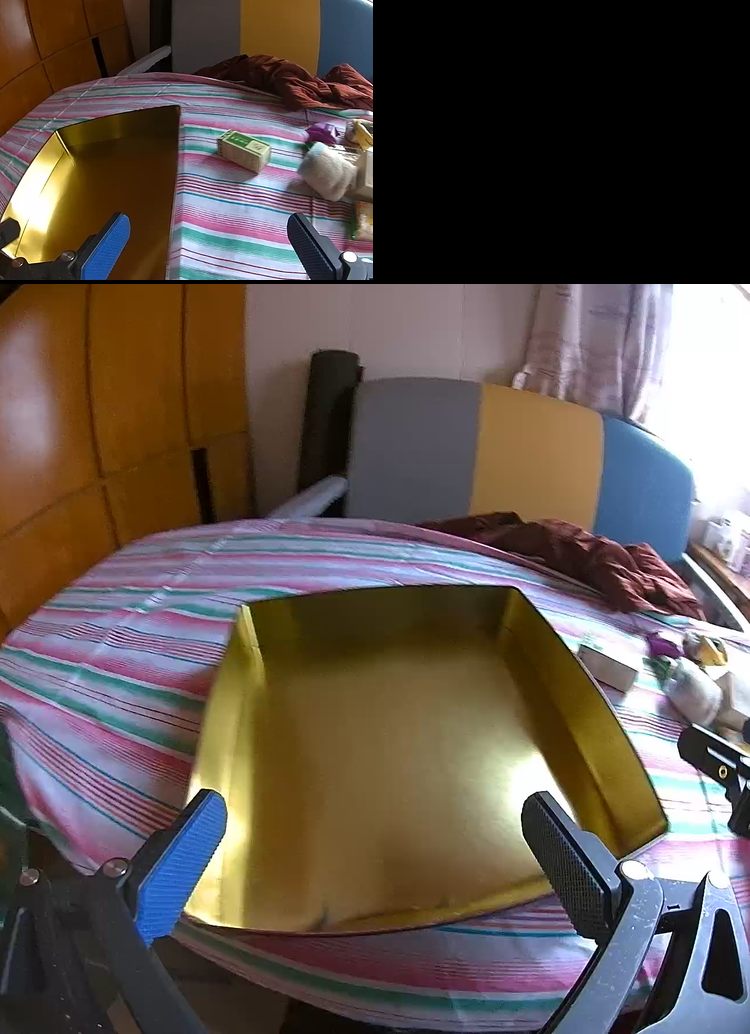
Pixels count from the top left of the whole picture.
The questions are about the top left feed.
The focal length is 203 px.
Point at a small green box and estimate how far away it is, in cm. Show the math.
Location: (243, 149)
Edge pixels: (237, 164), (249, 136)
Size in pixels = √((249 - 237)² + (164 - 136)²) = 30 px
Physical size ≈ 4.3 cm
Distance from the camera = focal length × physical size / size in pixels = 203 × 4.3 / 30 = 29.1 cm
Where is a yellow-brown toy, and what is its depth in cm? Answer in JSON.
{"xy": [364, 130], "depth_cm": 25.4}
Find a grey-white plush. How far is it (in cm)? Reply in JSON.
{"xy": [327, 172], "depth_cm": 21.2}
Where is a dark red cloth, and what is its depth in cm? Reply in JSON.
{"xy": [298, 82], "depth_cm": 37.0}
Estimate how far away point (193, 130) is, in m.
0.356
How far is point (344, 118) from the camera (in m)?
0.364
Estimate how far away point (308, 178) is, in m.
0.227
